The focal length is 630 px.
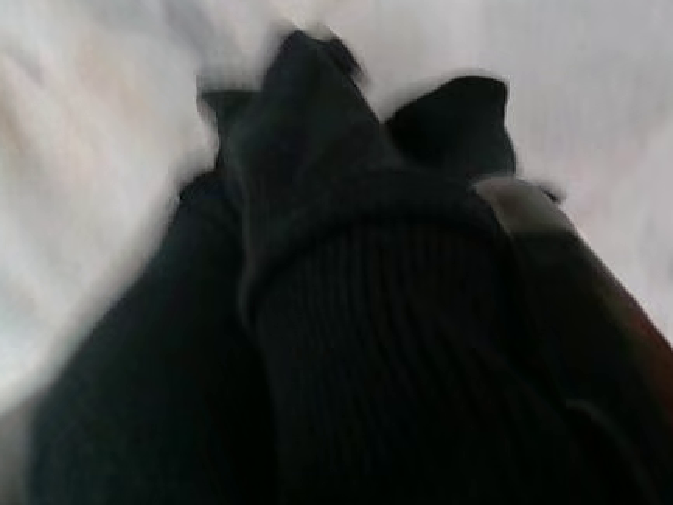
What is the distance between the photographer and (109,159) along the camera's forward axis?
24.96 inches

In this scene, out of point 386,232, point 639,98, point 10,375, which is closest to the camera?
point 386,232

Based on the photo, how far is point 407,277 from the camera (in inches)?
2.47

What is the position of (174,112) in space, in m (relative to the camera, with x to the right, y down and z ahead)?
(-0.153, -0.135, 0.616)

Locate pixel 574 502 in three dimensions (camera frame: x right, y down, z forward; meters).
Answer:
(0.025, 0.026, 0.064)

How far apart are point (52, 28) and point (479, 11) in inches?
15.99

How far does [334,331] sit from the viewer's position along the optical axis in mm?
63

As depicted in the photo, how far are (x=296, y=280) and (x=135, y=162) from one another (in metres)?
0.602

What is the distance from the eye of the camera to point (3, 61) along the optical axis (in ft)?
2.058

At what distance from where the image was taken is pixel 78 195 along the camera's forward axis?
0.646 m

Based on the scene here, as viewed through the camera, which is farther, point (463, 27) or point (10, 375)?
point (10, 375)

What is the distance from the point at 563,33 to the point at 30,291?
1.925 ft

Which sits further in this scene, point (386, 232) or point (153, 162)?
point (153, 162)

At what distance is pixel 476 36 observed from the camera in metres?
0.569

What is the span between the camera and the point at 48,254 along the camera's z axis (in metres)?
0.664

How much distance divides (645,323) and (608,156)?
567 mm

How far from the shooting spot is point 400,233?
65mm

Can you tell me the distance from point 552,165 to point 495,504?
0.571 meters

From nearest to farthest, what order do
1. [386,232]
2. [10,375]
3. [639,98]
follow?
[386,232] < [639,98] < [10,375]

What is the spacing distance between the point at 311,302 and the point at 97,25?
0.627 metres

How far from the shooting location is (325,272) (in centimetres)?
6.5

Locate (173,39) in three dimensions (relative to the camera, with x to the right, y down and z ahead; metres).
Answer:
(-0.153, -0.202, 0.601)
